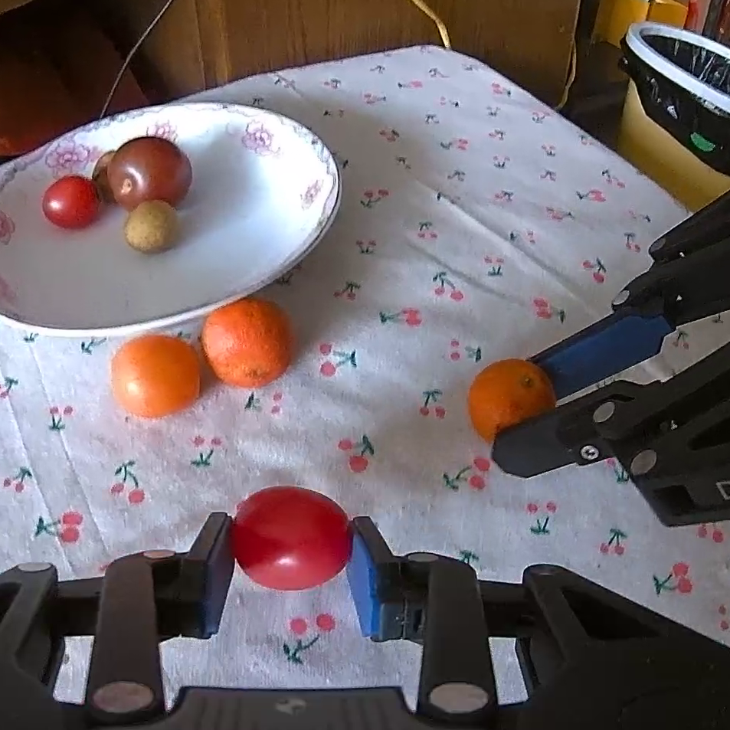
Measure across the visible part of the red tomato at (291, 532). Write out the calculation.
Real span ≈ 2.8 cm
Edges: (291, 487), (291, 590)
Span in the image = 590 - 487 = 103 px
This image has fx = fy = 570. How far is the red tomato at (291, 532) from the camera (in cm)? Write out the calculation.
Distance = focal length · real span / span in the image = 570 · 2.8 / 103 = 15.5 cm
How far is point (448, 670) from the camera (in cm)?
6.5
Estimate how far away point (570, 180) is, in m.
0.294
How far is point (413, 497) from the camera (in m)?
0.192
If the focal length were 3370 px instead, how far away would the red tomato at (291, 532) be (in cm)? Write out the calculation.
Distance = focal length · real span / span in the image = 3370 · 2.8 / 103 = 91.6 cm
